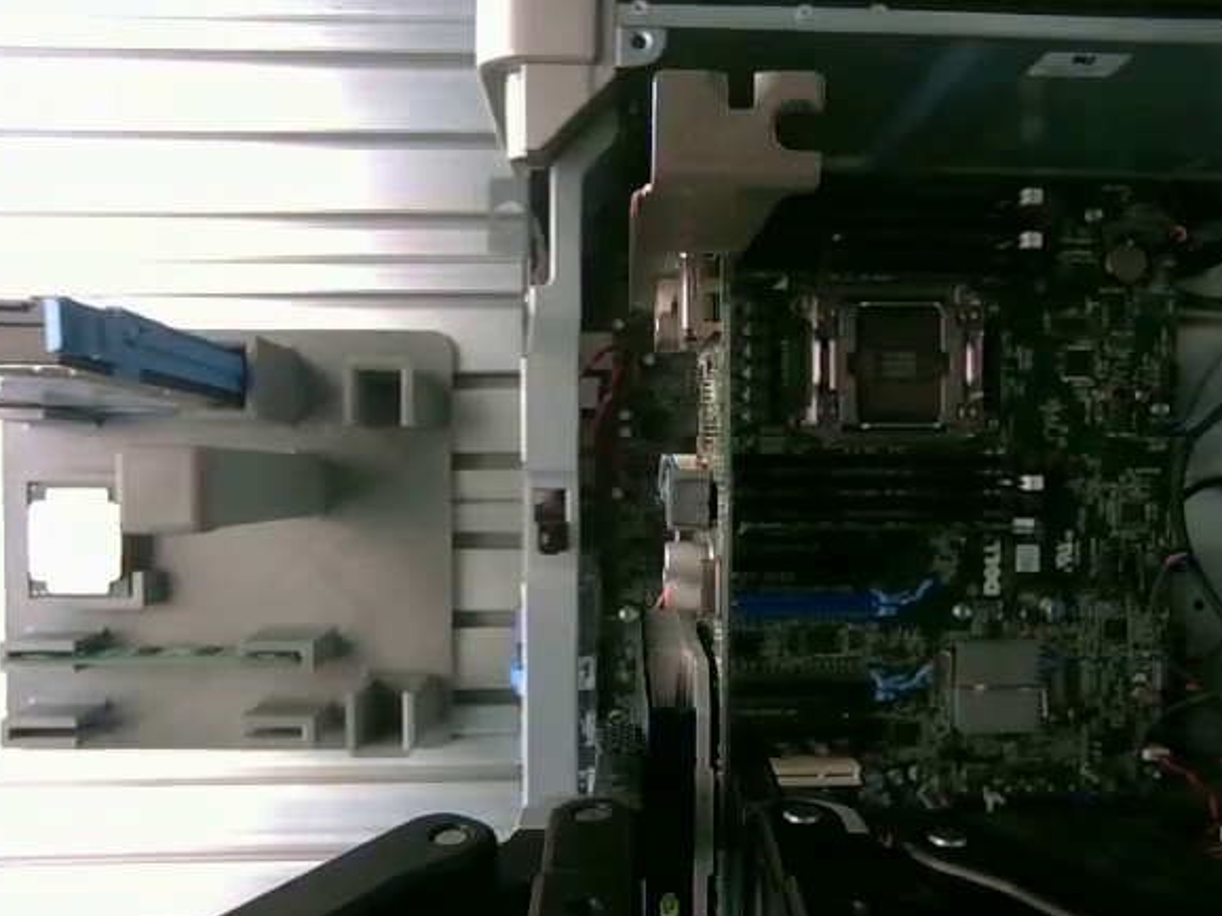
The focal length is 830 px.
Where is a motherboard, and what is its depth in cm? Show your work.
Pixel: (938, 456)
Edges: (928, 807), (941, 273)
Span in the image = √((941 − 928)² + (807 − 273)²) = 534 px
Physical span ≈ 26.2 cm
Depth = focal length × physical span / span in the image = 830 × 26.2 / 534 = 40.7 cm
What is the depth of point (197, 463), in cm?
27.2
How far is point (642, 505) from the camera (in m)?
0.401
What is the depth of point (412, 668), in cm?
41.3
